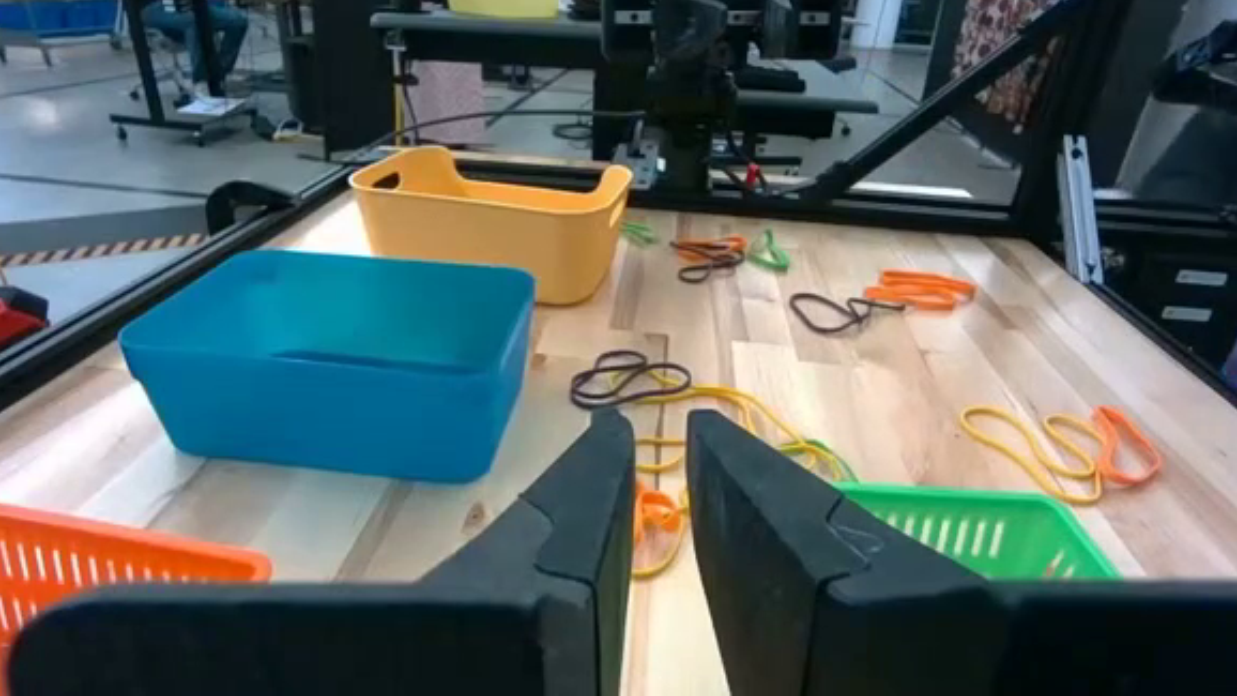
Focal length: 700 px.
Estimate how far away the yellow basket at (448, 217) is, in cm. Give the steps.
Real span ≈ 18.9 cm
Opposite edges: (363, 213), (616, 238)
Span in the image = √((616 − 363)² + (238 − 213)²) = 254 px
Depth = focal length × real span / span in the image = 700 × 18.9 / 254 = 52.1 cm
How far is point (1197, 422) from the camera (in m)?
0.418
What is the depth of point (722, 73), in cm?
65.9
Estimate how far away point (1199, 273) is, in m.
0.695
